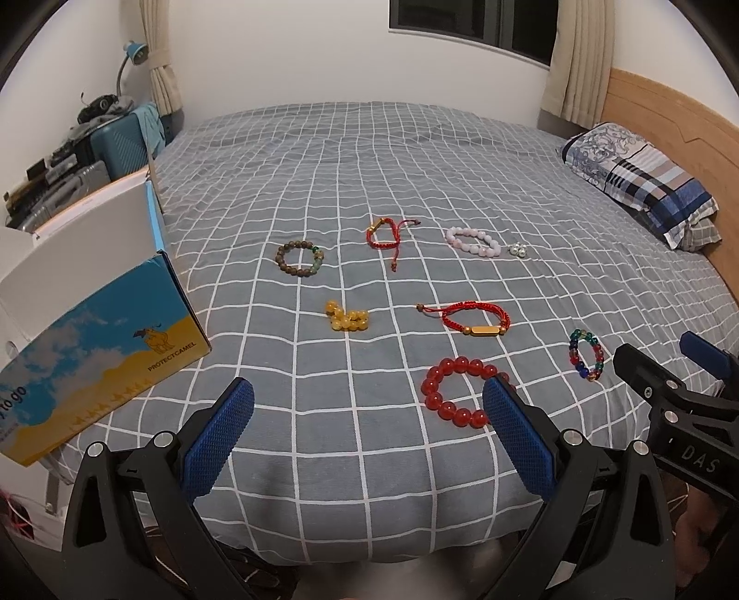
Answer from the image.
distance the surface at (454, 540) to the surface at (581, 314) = 11.9in
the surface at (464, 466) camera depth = 6.9in
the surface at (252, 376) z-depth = 8.7in
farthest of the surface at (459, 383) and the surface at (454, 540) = the surface at (459, 383)
